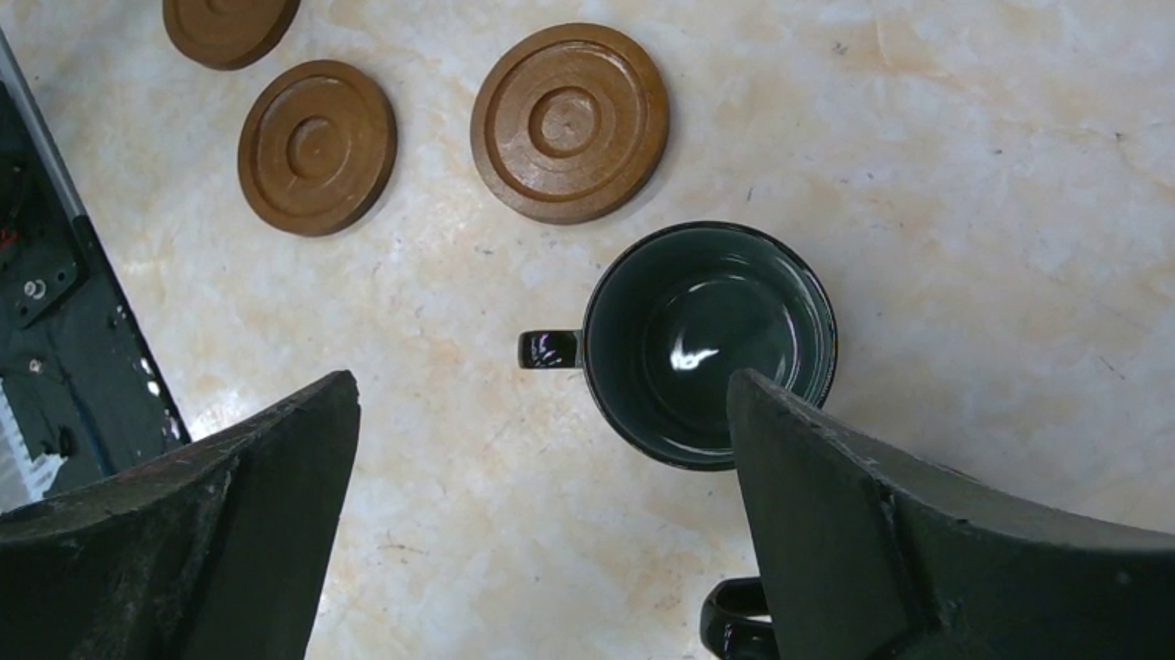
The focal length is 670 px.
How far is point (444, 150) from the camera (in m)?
0.390
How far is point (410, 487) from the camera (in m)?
0.373
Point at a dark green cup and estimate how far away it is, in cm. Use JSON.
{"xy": [707, 308], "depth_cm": 31.6}
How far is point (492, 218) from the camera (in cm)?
37.6
